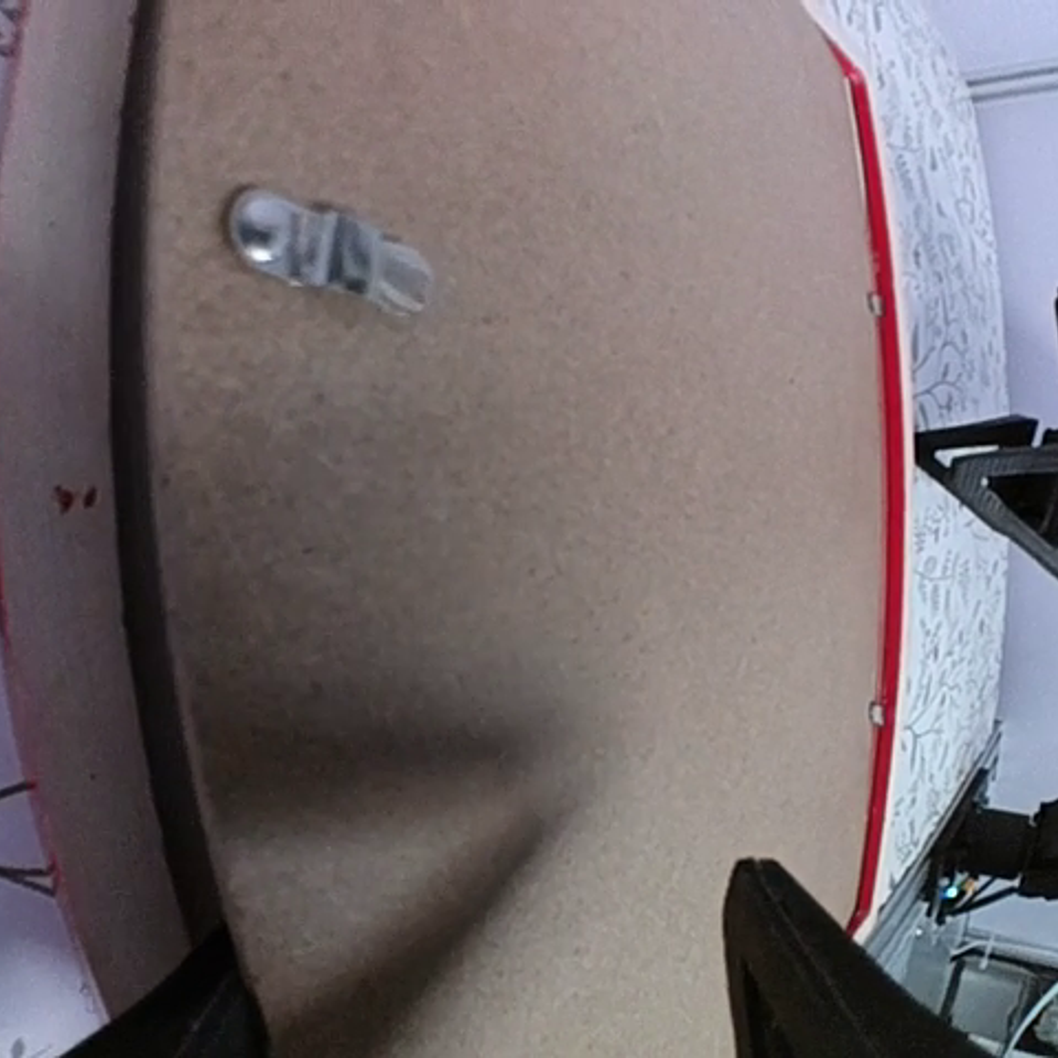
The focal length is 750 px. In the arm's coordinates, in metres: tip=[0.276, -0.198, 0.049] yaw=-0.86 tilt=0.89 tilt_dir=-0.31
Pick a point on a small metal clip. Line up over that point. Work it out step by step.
Small metal clip: at (329, 247)
Where the gripper would land: (426, 847)
Error right in the image ≈ -0.012 m
Error up in the image ≈ 0.090 m
Image right, in the arm's axes = (cos(yaw), sin(yaw)) = (cos(-0.86), sin(-0.86)) = (0.652, -0.758)
Image up, in the arm's axes = (-sin(yaw), cos(yaw)) = (0.758, 0.652)
Move = error right × image right + error up × image up = -0.012 × (0.652, -0.758) + 0.090 × (0.758, 0.652) = (0.060, 0.068) m
Target = tip + move = (0.276, -0.198) + (0.060, 0.068) = (0.336, -0.130) m
Length of the move = √(0.060² + 0.068²) = 0.091 m
Lined up before moving (within 0.02 m)? 0.091 ≥ 0.02, so no
